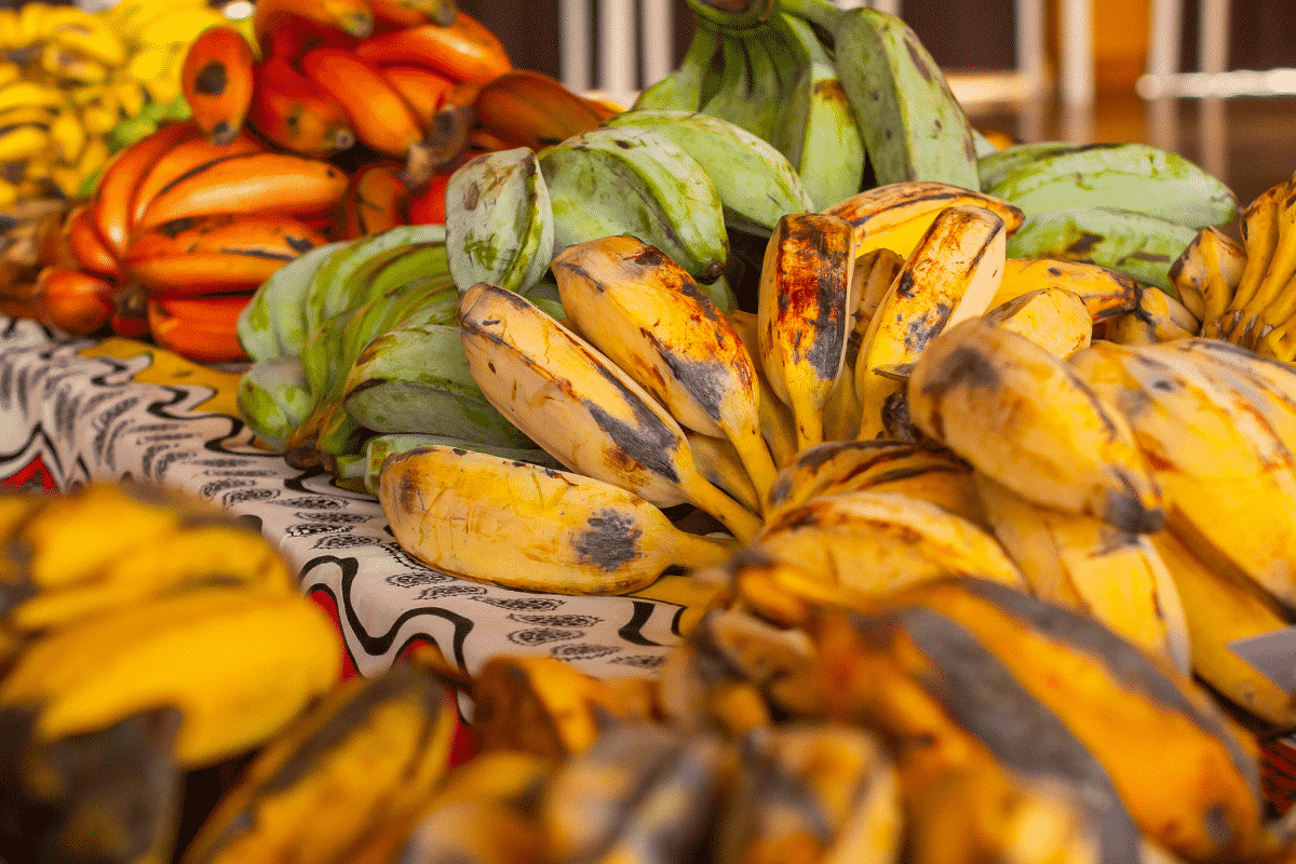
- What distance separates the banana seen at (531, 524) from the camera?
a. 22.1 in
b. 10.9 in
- a
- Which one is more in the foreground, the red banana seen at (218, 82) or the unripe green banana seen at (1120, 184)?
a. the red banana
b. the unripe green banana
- b
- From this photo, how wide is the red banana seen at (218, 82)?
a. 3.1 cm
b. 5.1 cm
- b
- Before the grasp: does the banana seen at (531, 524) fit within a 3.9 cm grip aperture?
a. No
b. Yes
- a
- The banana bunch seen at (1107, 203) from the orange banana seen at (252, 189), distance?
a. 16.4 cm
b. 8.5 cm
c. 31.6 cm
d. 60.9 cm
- d
